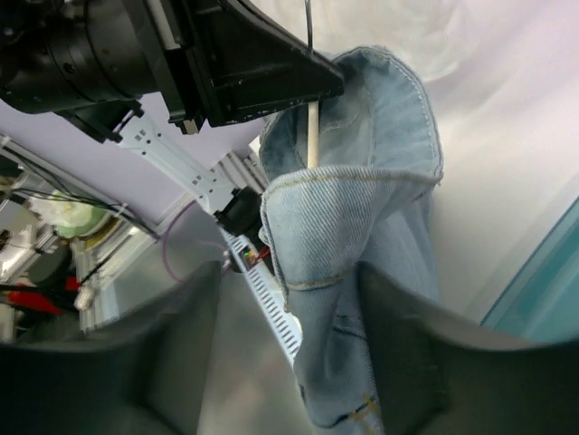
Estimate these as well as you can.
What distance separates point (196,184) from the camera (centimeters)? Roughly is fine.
About 56 centimeters from the camera.

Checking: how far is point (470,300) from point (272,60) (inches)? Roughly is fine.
They're about 17 inches apart.

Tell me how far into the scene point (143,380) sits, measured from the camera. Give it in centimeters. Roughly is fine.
Looks like 7 centimeters.

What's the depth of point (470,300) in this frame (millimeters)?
475 millimeters or so.

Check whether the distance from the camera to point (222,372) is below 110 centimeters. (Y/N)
Y

